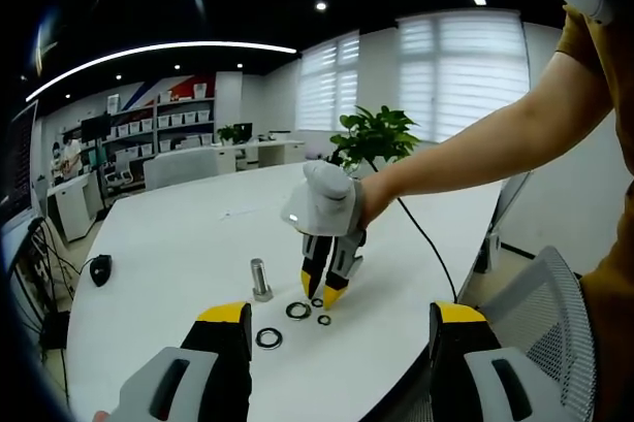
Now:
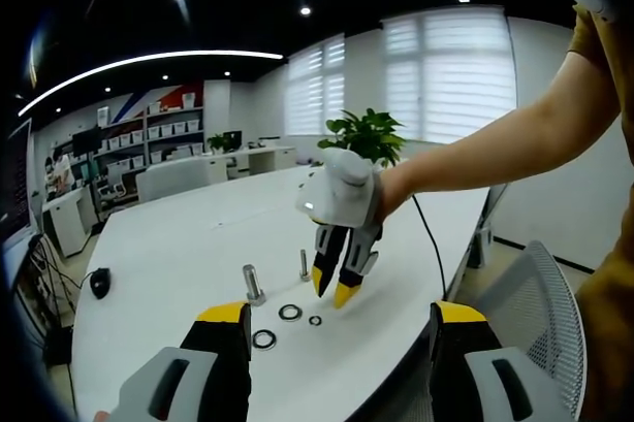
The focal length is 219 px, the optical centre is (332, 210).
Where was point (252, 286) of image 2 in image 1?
[259, 281]
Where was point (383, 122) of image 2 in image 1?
[397, 120]
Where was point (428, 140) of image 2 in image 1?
[439, 141]
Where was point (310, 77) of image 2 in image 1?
[323, 73]
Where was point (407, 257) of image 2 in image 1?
[418, 258]
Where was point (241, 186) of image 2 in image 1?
[248, 178]
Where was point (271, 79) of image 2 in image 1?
[283, 73]
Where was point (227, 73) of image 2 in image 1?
[240, 65]
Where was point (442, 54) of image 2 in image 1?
[456, 55]
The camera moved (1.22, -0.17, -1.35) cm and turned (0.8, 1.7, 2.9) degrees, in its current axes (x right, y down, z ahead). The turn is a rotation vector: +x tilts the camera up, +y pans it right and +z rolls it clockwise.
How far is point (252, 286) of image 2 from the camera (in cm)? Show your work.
In image 1: (259, 281)
Lens distortion: too large to triangulate
Estimated depth: about 30.3 cm
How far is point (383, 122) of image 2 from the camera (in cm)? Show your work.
In image 1: (397, 120)
Lens distortion: too large to triangulate
Estimated depth: about 89.4 cm
